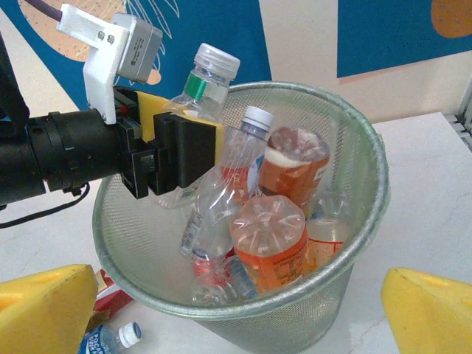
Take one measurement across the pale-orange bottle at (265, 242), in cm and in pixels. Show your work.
True span ≈ 5.6 cm
Edges: (234, 250), (306, 233)
Span in pixels = √((306 - 234)² + (250 - 233)²) = 74 px
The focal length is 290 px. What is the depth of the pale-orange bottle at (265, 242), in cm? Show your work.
Depth = focal length · true span / span in pixels = 290 · 5.6 / 74 = 21.9 cm
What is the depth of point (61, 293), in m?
0.078
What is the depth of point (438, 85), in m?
0.570
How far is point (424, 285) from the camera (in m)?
0.077
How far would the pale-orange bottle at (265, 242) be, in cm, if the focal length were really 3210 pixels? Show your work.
Depth = focal length · true span / span in pixels = 3210 · 5.6 / 74 = 242.9 cm
